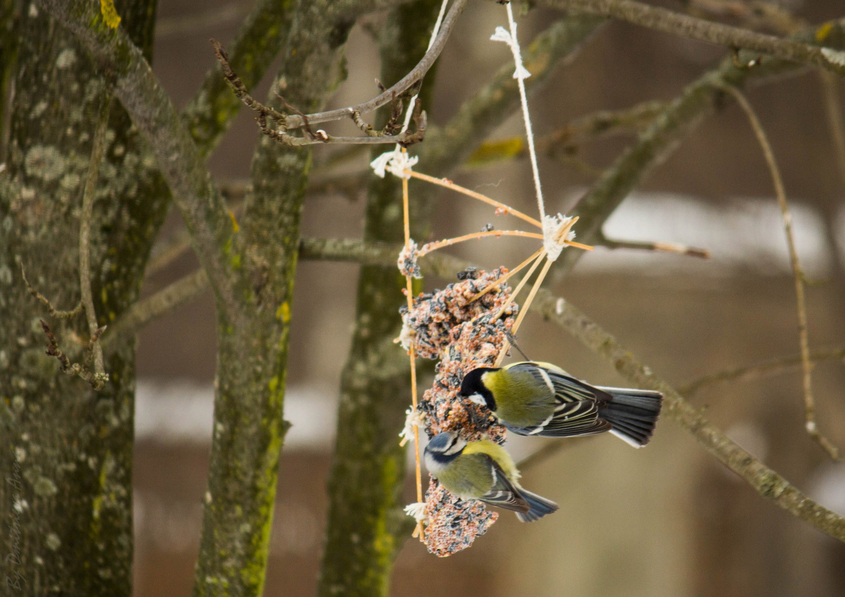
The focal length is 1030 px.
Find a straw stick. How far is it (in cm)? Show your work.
Position in the image: (412, 350)
Edge pixels: (402, 150), (422, 540)
Apparent size = sqrt((422 - 402)^2 + (540 - 150)^2) = 391 px
Physical size ≈ 25.7 cm
Depth = focal length * physical size / apparent size = 1030 * 25.7 / 391 = 67.7 cm
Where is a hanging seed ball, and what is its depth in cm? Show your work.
Position in the image: (444, 402)
Edge pixels: (449, 554), (466, 270)
Apparent size = sqrt((466 - 449)^2 + (554 - 270)^2) = 285 px
Physical size ≈ 18.6 cm
Depth = focal length * physical size / apparent size = 1030 * 18.6 / 285 = 67.2 cm
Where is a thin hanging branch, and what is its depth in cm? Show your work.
Position in the image: (311, 133)
Edge pixels: (226, 81), (421, 140)
Apparent size = sqrt((421 - 226)^2 + (140 - 81)^2) = 204 px
Physical size ≈ 11.1 cm
Depth = focal length * physical size / apparent size = 1030 * 11.1 / 204 = 56.0 cm
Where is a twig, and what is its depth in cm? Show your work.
Position in the image: (797, 273)
Edge pixels: (736, 88), (835, 458)
Apparent size = sqrt((835 - 736)^2 + (458 - 88)^2) = 383 px
Physical size ≈ 29.5 cm
Depth = focal length * physical size / apparent size = 1030 * 29.5 / 383 = 79.3 cm
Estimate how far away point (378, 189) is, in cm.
93.9
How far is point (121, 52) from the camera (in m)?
0.64
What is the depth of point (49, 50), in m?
0.74
